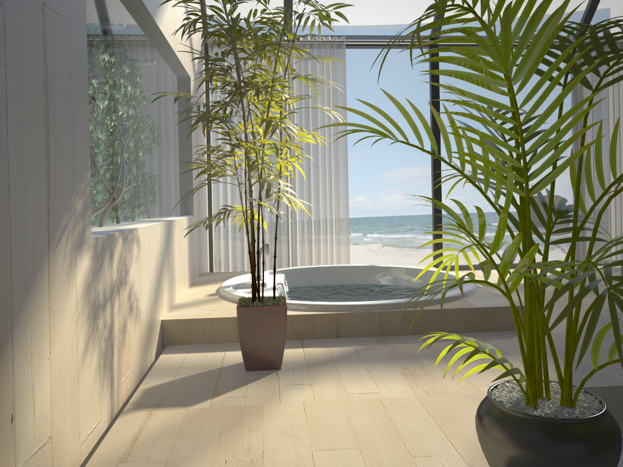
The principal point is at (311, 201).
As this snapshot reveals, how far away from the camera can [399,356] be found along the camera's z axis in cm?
233

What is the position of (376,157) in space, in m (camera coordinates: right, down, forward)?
(1.85, -1.25, 15.24)

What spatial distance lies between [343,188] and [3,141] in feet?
12.5

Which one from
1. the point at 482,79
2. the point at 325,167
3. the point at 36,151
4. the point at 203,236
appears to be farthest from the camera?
the point at 325,167

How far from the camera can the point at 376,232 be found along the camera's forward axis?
50.0ft

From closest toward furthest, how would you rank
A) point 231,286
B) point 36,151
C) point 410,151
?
point 36,151, point 231,286, point 410,151

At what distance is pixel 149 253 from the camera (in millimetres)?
2360

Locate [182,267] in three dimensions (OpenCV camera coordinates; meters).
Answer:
(-0.78, 0.40, 3.26)

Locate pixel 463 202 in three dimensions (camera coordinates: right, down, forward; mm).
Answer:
(4247, 44, 15069)

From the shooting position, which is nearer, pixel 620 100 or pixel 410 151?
pixel 620 100

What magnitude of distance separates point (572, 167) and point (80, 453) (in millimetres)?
1433

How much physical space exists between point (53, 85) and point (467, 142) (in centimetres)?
99

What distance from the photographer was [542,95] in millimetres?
1003

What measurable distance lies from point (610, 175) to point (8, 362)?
5.17 m

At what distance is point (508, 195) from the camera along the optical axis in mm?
1137

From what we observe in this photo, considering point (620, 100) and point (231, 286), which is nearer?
point (231, 286)

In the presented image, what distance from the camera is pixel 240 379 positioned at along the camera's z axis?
208cm

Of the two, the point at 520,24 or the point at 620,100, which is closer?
the point at 520,24

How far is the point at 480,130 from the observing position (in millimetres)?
14973

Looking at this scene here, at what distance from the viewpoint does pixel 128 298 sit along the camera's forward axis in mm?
1977

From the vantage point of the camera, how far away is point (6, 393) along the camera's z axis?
3.46 feet

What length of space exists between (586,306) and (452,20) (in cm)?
285

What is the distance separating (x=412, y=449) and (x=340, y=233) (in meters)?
3.26
